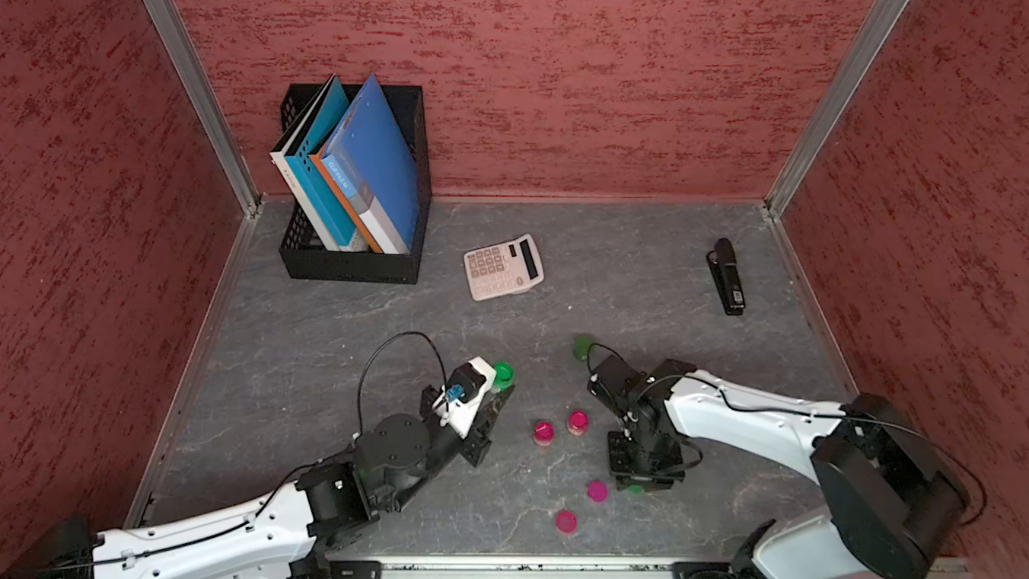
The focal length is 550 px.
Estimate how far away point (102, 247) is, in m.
0.79
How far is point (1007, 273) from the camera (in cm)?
71.6
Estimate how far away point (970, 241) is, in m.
0.77
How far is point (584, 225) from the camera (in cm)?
119.9
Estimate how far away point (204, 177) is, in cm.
109.4
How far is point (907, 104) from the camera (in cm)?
89.0
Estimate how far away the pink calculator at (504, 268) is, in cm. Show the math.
Opposite edges: (467, 278), (542, 259)
Actual size ≈ 15.2 cm
Apparent size = √((542 − 467)² + (278 − 259)²) = 77 px
Distance from the camera = focal length × actual size / apparent size = 550 × 15.2 / 77 = 108.6 cm
